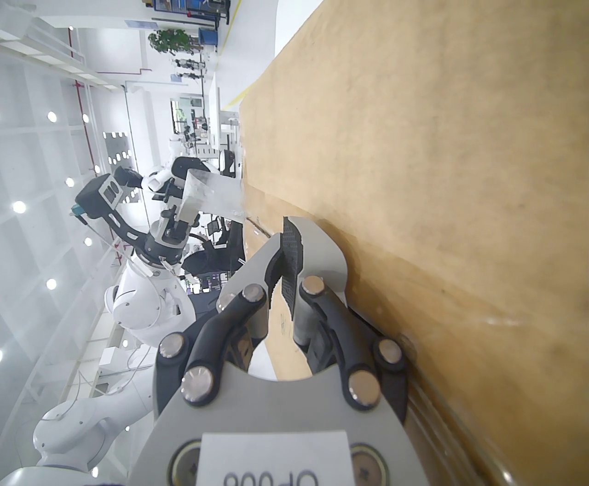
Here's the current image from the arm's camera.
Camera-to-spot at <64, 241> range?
4.85 metres
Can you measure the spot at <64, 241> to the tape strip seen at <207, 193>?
6.81 metres
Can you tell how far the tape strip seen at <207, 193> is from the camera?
0.26 metres
